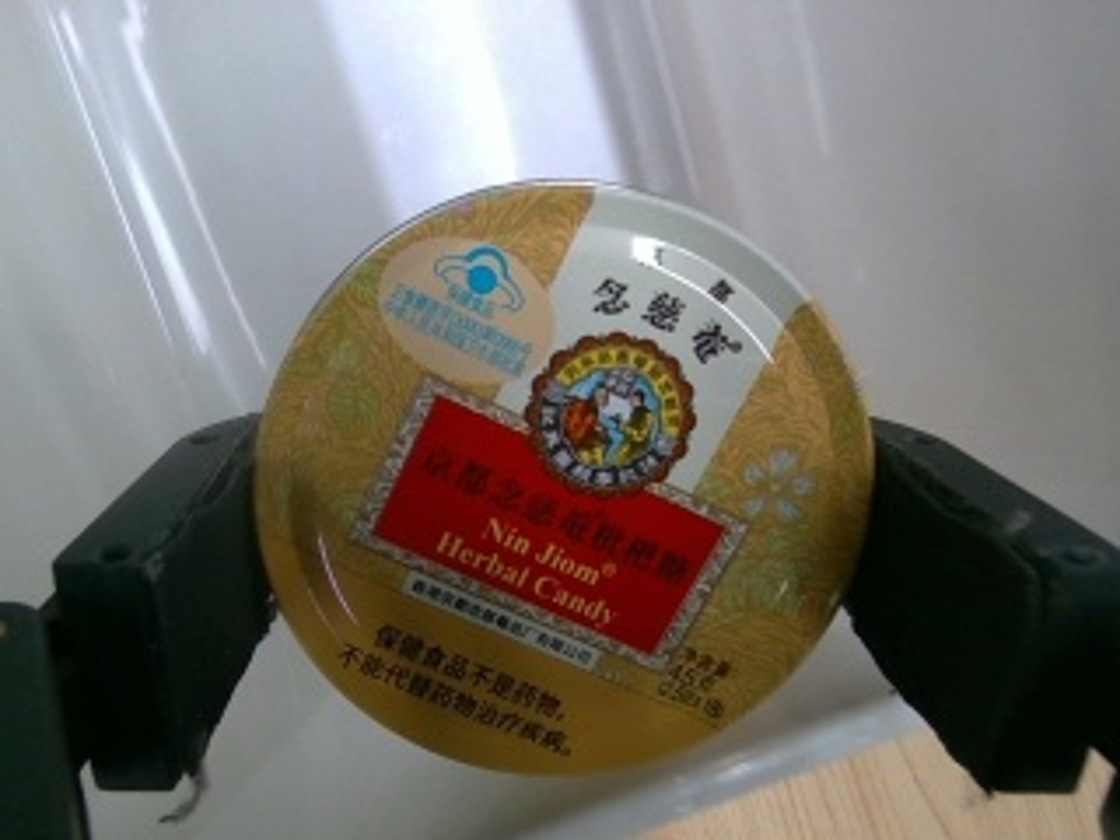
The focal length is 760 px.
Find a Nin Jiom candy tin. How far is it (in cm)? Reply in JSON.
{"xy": [565, 446], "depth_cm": 7.2}
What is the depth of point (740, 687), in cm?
7.9
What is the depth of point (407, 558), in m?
0.07
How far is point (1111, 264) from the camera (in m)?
0.23
